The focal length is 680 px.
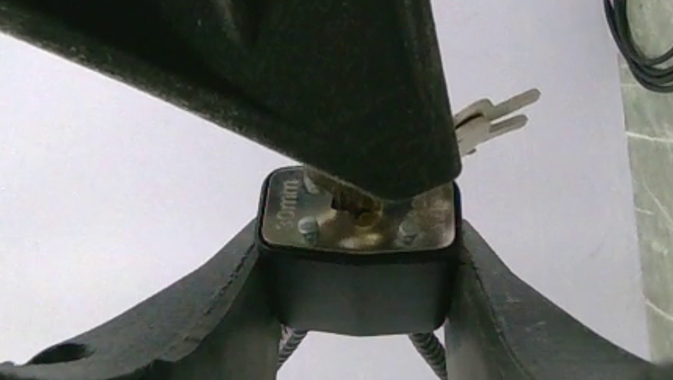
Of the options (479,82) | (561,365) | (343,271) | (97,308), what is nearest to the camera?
(561,365)

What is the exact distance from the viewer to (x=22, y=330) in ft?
1.813

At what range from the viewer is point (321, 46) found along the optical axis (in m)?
0.084

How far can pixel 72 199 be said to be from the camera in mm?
562

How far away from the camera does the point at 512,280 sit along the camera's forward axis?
102 millimetres

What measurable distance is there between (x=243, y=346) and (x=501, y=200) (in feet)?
1.690

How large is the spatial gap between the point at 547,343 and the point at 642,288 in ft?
1.858

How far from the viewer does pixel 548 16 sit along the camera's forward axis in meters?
0.612

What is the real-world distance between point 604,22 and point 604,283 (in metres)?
0.245

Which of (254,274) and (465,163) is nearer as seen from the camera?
(254,274)

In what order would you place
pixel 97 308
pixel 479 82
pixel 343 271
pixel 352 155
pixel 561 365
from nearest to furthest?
pixel 561 365 → pixel 352 155 → pixel 343 271 → pixel 97 308 → pixel 479 82

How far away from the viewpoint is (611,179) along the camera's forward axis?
0.598 meters

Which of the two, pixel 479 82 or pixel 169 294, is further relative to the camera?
pixel 479 82

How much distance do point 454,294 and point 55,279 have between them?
0.503 meters

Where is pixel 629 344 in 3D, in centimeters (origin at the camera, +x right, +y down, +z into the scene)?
(25.7, 13.6, 57.9)

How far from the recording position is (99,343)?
0.082 m

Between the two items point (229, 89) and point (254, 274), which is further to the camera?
point (254, 274)

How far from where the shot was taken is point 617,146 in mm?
602

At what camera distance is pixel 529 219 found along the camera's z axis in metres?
0.588

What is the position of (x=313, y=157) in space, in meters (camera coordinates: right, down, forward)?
(-0.003, -0.004, 0.090)

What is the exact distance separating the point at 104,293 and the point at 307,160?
0.508 meters

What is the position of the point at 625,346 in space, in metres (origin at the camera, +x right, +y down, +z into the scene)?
(0.253, 0.137, 0.578)
